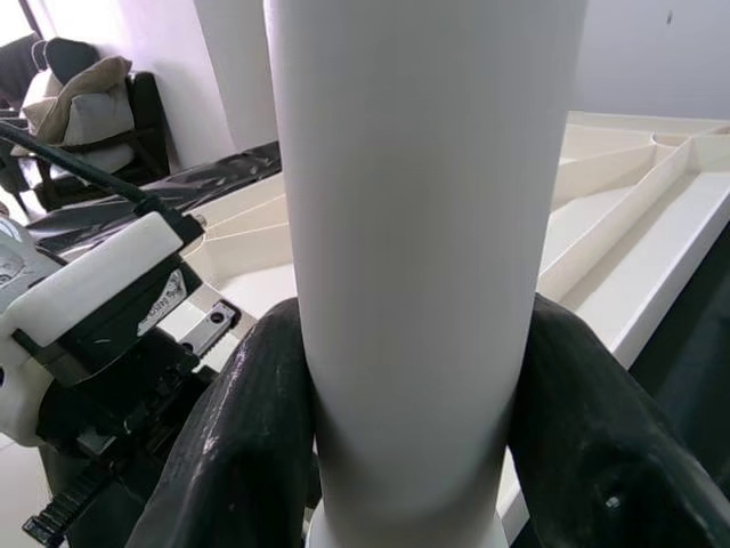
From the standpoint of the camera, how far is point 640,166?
36.5 cm

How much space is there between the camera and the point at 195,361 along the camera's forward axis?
0.550 feet

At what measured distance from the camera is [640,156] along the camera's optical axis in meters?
0.364

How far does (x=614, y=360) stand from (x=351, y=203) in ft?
0.141

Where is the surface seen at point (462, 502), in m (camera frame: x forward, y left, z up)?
(0.073, -0.016, -0.038)

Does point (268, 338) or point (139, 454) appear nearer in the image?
point (268, 338)

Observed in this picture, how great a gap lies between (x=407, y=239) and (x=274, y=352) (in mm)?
27

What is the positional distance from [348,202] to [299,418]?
3.1 cm

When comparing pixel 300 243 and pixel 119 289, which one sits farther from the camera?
pixel 119 289

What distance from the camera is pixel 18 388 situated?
145mm

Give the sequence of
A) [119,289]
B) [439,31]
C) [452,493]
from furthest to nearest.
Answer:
[119,289], [452,493], [439,31]

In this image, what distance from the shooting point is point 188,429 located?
6.0cm

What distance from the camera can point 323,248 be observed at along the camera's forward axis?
0.060 metres

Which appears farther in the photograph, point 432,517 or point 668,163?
point 668,163

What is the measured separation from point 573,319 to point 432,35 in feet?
0.151

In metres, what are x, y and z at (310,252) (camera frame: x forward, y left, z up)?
(0.062, 0.007, 0.002)

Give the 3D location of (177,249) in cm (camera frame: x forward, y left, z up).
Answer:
(13.9, 5.7, 0.5)

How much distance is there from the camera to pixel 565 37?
5.4 centimetres

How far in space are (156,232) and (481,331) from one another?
10.9cm

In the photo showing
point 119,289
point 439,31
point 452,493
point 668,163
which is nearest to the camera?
point 439,31

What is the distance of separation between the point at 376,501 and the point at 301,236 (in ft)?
0.142

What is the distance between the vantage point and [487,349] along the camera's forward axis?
6.2 cm

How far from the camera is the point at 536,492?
6.5 centimetres
